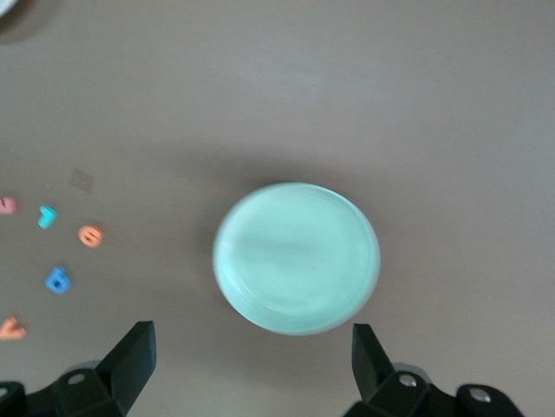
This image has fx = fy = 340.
<question>How far from the tips of my gripper is the blue plate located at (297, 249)?</question>
<answer>26.2 cm.</answer>
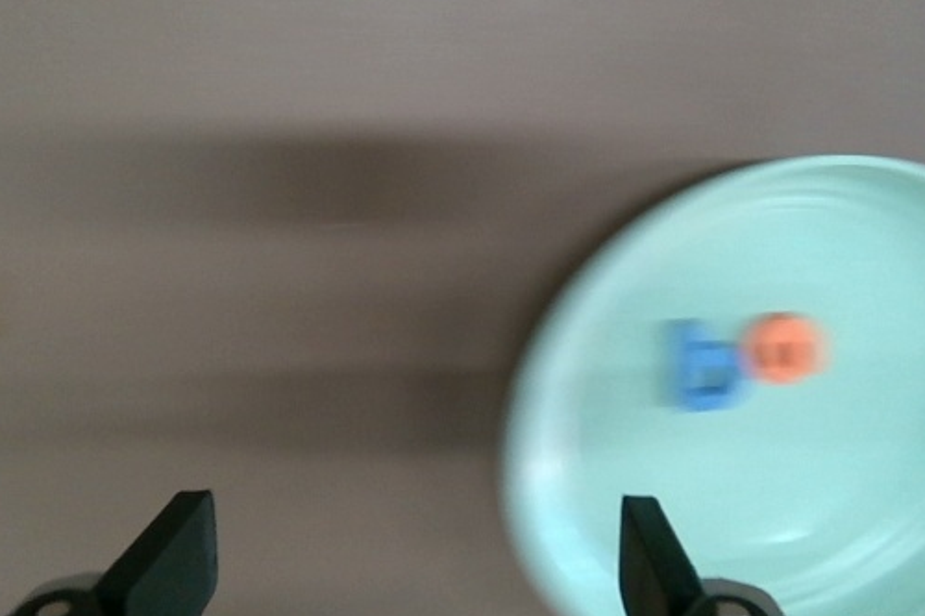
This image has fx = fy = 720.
<question>How far from the tips of my gripper is the green plate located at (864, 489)?</question>
<answer>19.4 cm.</answer>
